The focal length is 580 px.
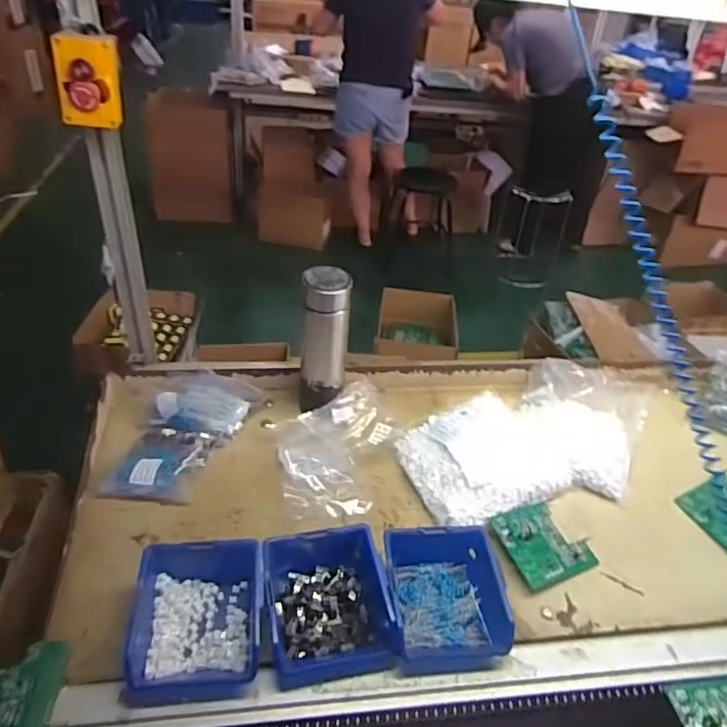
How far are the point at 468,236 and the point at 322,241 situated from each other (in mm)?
726

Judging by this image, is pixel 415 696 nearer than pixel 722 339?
Yes

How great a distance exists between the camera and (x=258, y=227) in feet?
9.401

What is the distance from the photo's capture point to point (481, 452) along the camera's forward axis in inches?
29.97

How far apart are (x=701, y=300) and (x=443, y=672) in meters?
1.851

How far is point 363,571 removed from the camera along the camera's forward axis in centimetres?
64.4

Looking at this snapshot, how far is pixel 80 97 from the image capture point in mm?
754

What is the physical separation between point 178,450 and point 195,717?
1.029 ft

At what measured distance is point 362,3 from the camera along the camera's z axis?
2.193 m

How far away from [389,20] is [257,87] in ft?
2.009

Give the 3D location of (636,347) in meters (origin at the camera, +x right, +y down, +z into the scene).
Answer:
(0.848, -0.050, 1.789)

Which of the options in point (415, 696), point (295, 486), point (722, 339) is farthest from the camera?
point (722, 339)

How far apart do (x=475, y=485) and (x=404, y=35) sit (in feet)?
6.804

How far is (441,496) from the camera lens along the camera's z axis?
2.384 ft

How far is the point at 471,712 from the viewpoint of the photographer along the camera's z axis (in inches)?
21.90

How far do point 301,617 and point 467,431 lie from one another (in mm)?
322

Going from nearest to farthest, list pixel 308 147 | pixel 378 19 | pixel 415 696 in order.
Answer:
pixel 415 696
pixel 378 19
pixel 308 147

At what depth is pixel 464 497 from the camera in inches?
28.31

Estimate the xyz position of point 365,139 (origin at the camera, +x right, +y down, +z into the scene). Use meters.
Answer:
(0.009, -1.015, 2.618)

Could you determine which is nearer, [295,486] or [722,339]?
[295,486]

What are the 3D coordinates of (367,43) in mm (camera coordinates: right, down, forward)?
(14, -1269, 2288)

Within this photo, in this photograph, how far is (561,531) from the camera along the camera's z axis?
0.714 metres

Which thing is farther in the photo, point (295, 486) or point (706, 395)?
point (706, 395)
